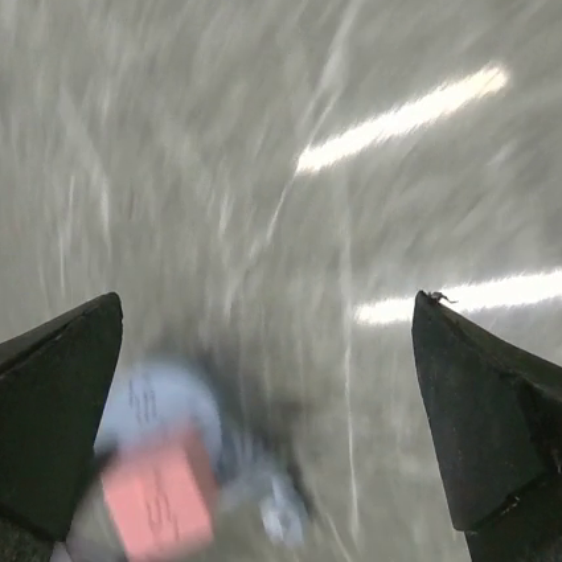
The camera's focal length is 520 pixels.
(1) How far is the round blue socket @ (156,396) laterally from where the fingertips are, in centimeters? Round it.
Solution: Left: 9 centimeters.
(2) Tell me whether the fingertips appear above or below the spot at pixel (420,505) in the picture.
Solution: Above.
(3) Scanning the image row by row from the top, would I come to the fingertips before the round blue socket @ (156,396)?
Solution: Yes.
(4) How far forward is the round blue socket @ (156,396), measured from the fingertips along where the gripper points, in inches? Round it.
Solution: About 3 inches.
